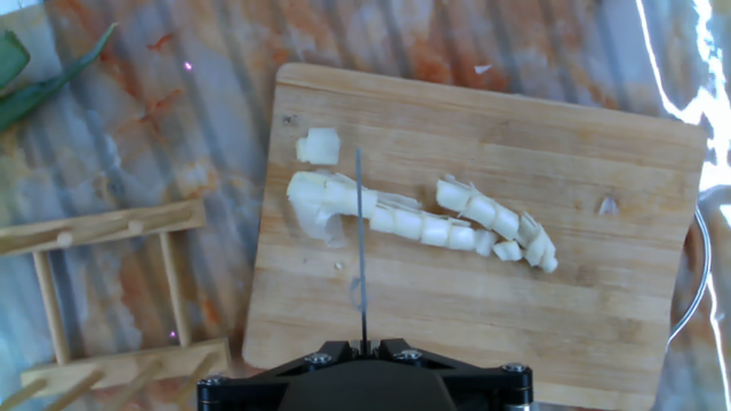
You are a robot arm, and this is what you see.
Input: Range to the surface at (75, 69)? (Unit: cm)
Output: Approx. 37.5 cm.
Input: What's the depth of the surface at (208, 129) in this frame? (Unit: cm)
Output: Approx. 39.9 cm.
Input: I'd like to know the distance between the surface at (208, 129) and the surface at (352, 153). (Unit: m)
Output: Approx. 0.113 m.
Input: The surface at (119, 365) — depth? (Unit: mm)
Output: Approx. 401 mm.
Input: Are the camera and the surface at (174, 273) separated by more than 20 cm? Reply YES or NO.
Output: YES.
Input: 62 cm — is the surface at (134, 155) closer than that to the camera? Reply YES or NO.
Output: YES.
